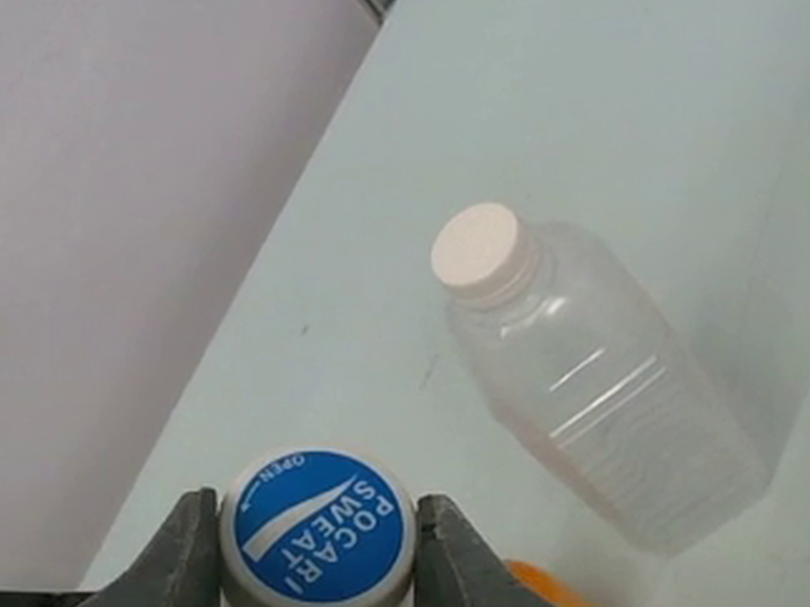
How wide is the white cap at <485, 252> from the gripper's point of view? Answer: 1.5 inches
open gripper how much for the large bottle at <580, 364>? Answer: 3.1 inches
